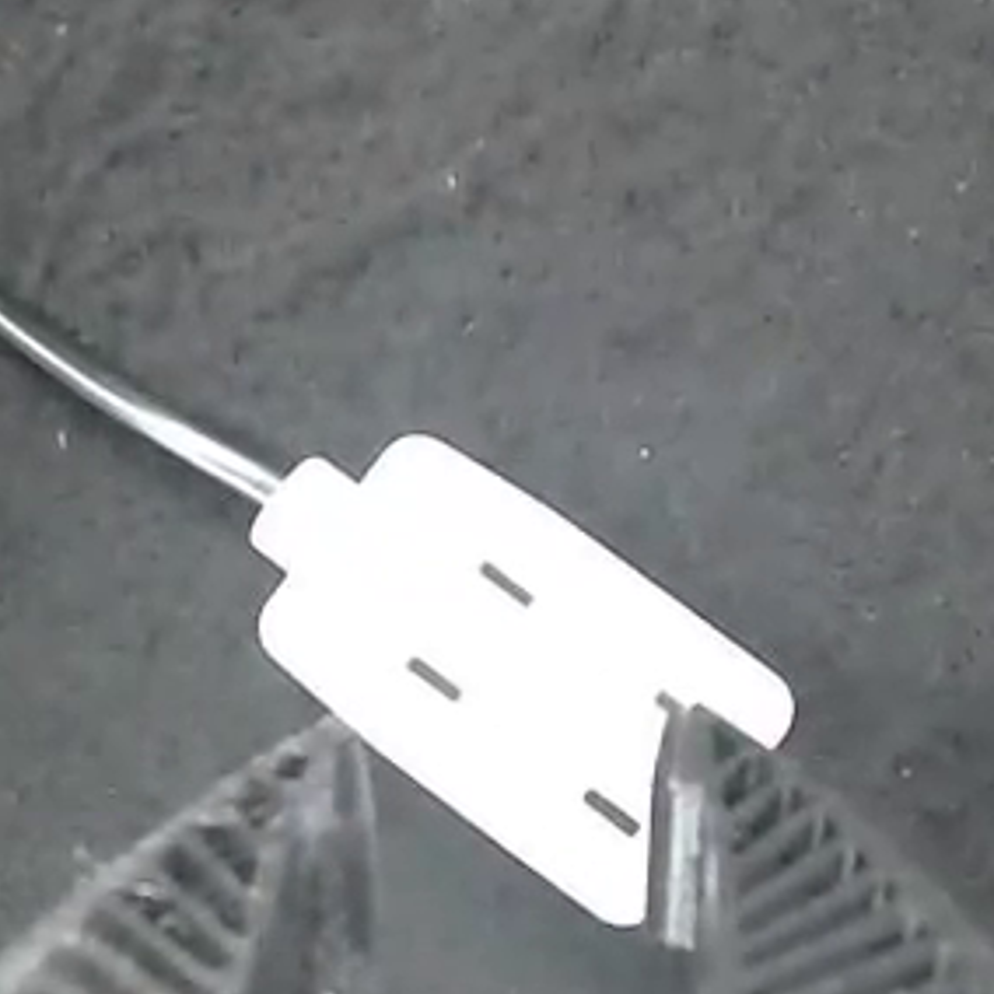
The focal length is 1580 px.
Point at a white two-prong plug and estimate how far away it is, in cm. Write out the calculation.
Position in the image: (446, 614)
Edges: (409, 773), (586, 538)
Apparent size = √((586 − 409)² + (773 − 538)²) = 294 px
Actual size ≈ 3.0 cm
Depth = focal length × actual size ÷ apparent size = 1580 × 3.0 ÷ 294 = 16.1 cm
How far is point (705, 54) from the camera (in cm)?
18.6
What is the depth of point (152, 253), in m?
0.18
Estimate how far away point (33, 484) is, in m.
0.18
